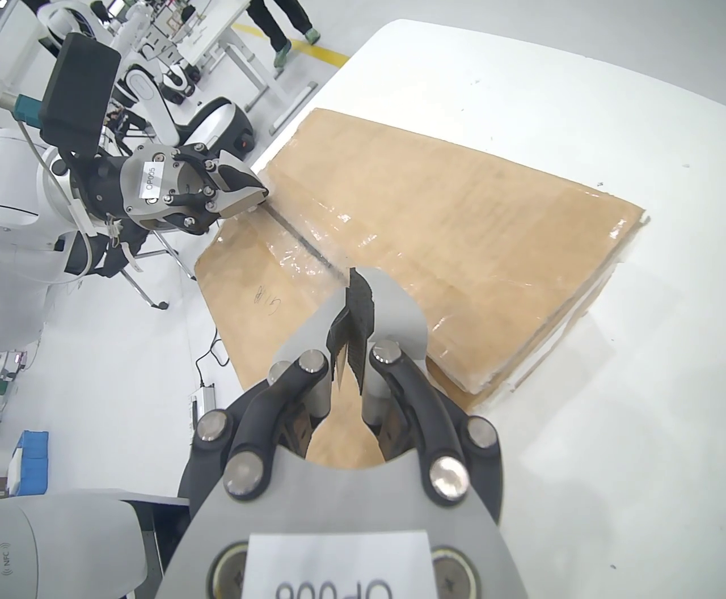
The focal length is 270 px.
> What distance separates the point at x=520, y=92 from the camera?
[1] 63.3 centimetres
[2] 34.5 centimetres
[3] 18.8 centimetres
[2] 34.5 centimetres
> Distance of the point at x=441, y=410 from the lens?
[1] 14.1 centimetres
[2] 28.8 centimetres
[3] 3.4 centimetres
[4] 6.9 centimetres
[4] 6.9 centimetres
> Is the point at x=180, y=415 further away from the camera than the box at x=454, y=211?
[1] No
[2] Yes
[2] Yes
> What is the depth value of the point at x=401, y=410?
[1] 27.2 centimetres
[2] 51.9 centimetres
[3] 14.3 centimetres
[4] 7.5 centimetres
[4] 7.5 centimetres
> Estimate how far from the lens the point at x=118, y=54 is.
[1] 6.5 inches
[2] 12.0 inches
[1] 6.5 inches
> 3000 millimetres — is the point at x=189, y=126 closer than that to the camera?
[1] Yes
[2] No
[1] Yes
